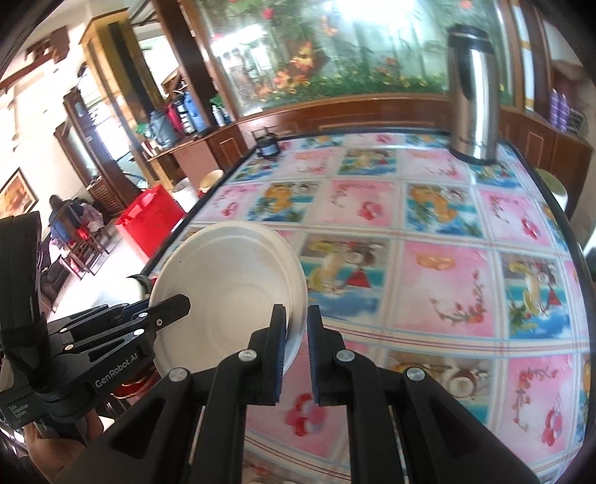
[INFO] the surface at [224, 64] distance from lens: 1.060 meters
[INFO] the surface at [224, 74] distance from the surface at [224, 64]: 0.079 meters
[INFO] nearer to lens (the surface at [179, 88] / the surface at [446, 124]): the surface at [446, 124]
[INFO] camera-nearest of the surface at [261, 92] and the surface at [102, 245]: the surface at [261, 92]
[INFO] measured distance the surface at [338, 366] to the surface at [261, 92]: 1.536 meters
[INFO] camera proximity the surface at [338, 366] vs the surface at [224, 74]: the surface at [338, 366]
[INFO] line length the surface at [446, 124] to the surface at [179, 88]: 1.974 meters
